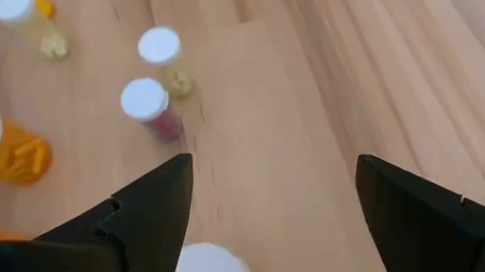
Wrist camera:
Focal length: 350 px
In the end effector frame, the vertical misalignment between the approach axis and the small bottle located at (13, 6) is 37 mm up.
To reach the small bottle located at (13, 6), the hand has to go left.
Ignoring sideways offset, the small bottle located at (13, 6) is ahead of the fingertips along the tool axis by 153 mm.
